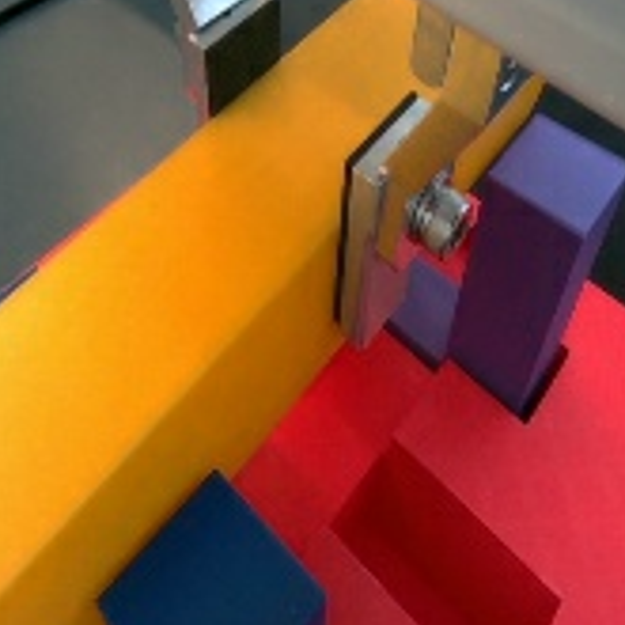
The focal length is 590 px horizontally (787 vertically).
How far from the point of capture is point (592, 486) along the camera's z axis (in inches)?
7.57

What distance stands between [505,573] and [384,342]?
75 mm

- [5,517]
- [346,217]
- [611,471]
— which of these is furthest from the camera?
[611,471]

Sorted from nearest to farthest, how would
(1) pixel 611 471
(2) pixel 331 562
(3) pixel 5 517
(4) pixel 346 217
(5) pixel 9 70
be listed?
(3) pixel 5 517
(4) pixel 346 217
(2) pixel 331 562
(1) pixel 611 471
(5) pixel 9 70

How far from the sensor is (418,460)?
0.192 m

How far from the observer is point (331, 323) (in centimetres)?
13.5

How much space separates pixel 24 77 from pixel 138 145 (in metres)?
0.093

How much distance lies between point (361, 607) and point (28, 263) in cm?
22.1

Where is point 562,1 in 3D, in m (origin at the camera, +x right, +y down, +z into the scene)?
(0.023, -0.022, 0.058)

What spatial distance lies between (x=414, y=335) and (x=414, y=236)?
118 millimetres

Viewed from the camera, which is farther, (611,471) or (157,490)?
(611,471)

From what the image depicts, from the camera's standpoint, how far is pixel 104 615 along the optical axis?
10.4 cm

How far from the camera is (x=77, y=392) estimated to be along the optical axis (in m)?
0.095

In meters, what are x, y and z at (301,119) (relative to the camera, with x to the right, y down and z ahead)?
(-0.003, -0.032, 0.134)

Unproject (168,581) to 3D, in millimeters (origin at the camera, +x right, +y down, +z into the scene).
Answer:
(-27, 38, 106)

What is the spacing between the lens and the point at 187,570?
108mm

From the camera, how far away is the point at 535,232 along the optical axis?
17.0cm

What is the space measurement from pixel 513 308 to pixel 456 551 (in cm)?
6.4

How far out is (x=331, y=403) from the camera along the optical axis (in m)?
0.212

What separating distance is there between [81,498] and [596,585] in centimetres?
15.4

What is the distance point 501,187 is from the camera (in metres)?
0.172

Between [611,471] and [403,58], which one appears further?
[611,471]

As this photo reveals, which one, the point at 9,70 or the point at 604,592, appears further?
the point at 9,70
